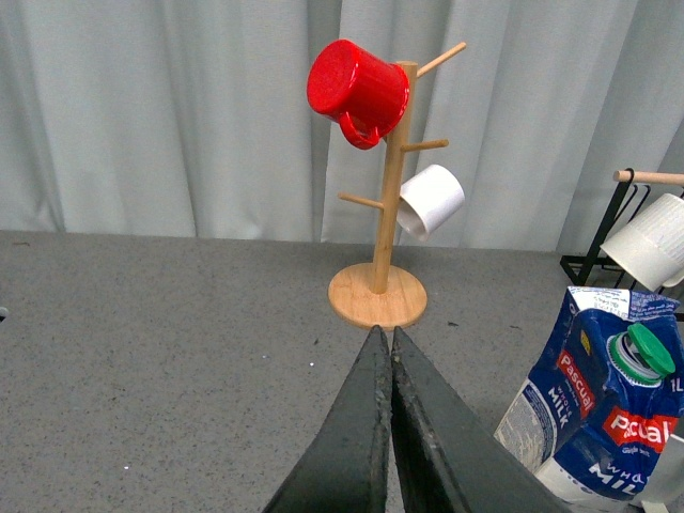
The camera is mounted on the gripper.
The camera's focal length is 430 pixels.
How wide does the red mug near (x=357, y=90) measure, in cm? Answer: Just about 9.4 centimetres.
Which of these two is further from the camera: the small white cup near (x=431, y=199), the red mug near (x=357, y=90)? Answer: I'd go with the small white cup.
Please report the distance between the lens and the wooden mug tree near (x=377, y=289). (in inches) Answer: Somewhere near 22.0 inches.
